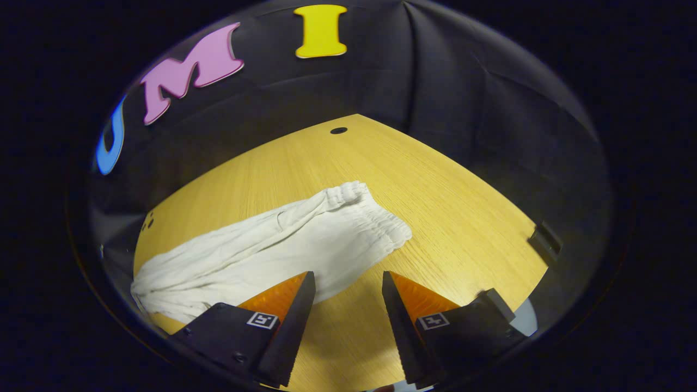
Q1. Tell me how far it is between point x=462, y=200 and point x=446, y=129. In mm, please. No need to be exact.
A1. 491 mm

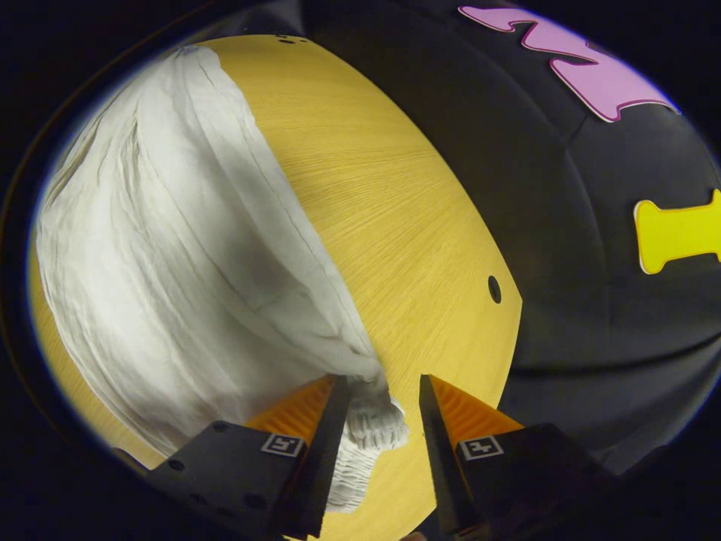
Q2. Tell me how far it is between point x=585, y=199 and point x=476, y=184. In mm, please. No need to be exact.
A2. 216 mm

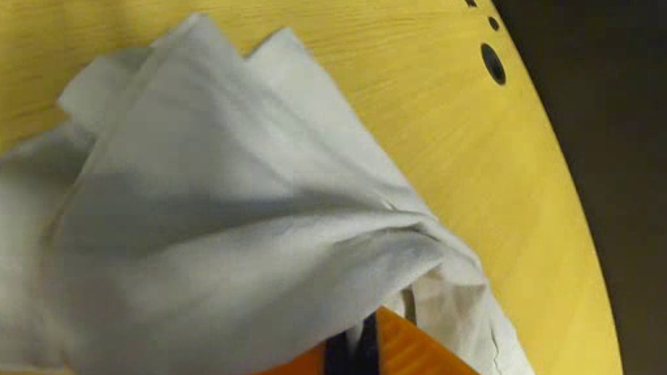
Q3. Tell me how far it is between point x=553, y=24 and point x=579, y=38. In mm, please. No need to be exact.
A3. 42 mm

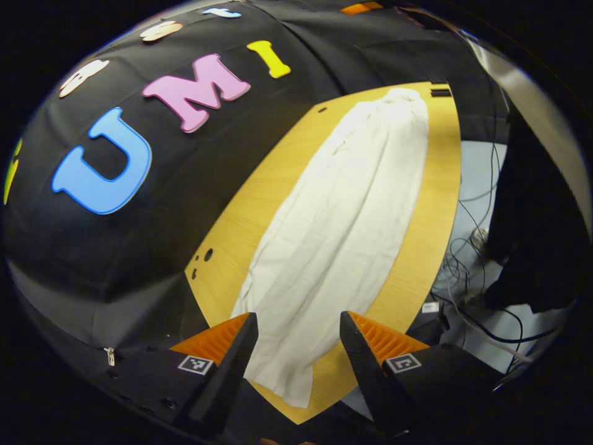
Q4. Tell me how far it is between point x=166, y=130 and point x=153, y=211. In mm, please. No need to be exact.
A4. 314 mm

